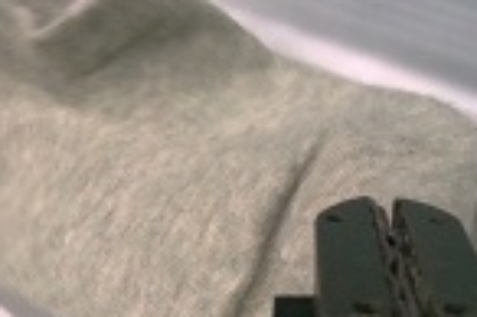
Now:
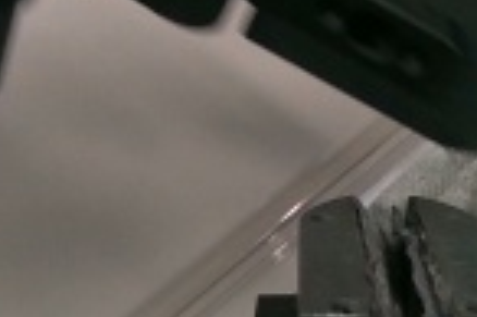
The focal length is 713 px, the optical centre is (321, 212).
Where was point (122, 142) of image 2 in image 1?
out of view
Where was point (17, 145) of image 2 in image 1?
out of view
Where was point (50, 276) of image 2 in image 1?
out of view
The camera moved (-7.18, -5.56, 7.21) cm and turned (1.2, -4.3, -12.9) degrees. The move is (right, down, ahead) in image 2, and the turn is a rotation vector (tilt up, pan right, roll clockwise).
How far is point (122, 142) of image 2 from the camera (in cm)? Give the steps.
In image 1: out of view, so can't triangulate
Estimated depth ≈ 17.0 cm
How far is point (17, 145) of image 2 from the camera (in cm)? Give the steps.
In image 1: out of view, so can't triangulate
Estimated depth ≈ 17.8 cm
